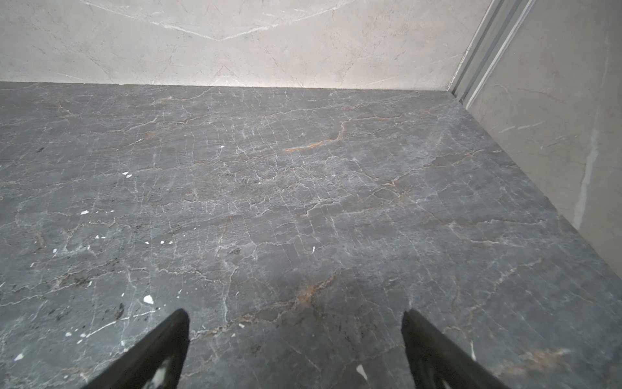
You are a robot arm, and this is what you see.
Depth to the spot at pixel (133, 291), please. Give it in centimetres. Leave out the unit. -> 16.9
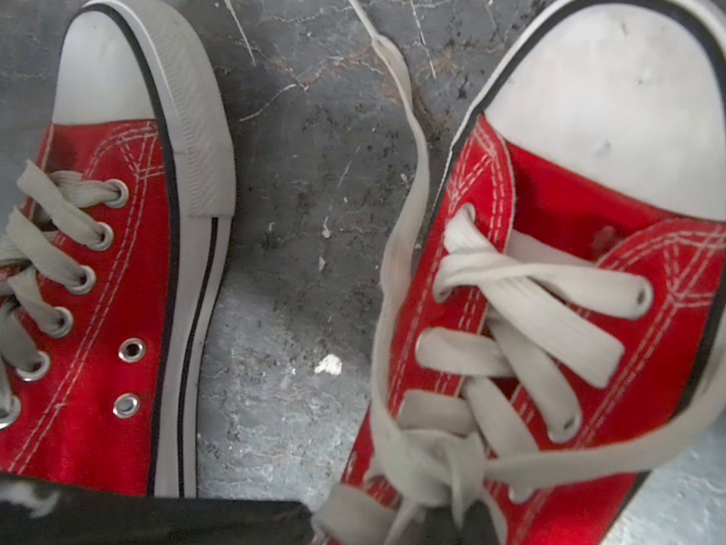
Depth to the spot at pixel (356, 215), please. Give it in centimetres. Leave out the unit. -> 20.1
